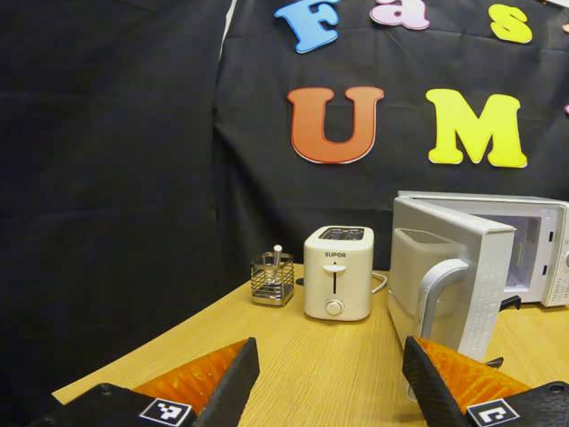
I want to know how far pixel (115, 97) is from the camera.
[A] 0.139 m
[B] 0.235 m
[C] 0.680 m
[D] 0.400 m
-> [C]
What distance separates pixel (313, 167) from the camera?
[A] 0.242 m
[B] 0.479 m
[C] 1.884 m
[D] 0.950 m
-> [D]
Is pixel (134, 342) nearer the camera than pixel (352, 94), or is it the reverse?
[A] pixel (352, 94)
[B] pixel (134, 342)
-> [B]
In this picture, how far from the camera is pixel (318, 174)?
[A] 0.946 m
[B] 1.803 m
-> [A]
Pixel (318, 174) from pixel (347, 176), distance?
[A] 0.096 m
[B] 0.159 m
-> [A]
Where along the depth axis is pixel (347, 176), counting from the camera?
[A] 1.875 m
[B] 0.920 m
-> [B]
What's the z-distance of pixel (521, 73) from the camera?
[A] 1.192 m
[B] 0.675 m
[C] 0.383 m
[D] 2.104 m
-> [B]
